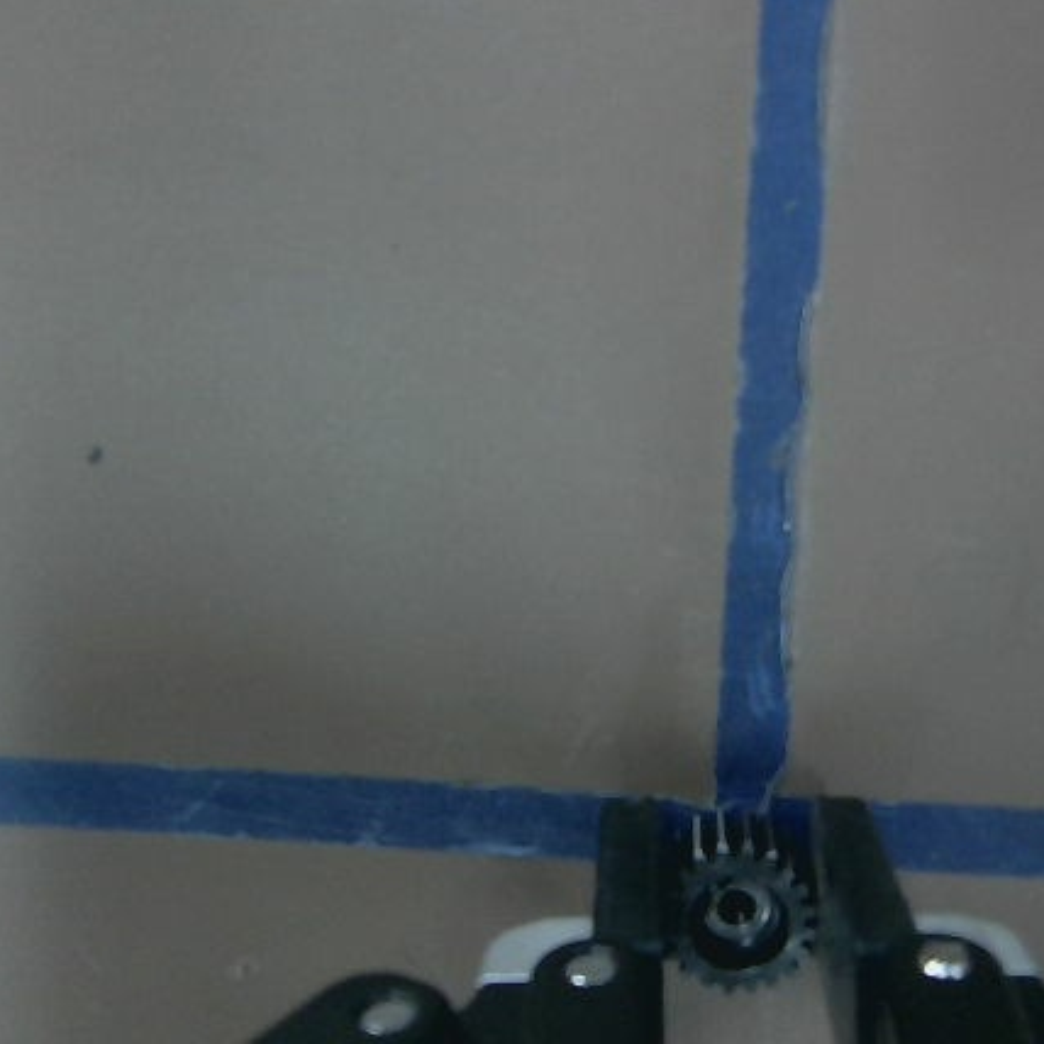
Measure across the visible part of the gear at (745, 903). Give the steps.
Real size ≈ 1.4 cm
Edges: (684, 897), (810, 911)
Size in the image = √((810 - 684)² + (911 - 897)²) = 127 px
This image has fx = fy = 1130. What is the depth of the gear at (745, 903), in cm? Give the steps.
Depth = focal length · real size / size in the image = 1130 · 1.4 / 127 = 12.5 cm
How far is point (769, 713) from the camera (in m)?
0.158
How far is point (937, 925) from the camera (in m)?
0.131
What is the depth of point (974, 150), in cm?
15.0
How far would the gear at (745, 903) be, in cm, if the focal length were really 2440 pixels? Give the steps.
Depth = focal length · real size / size in the image = 2440 · 1.4 / 127 = 26.9 cm
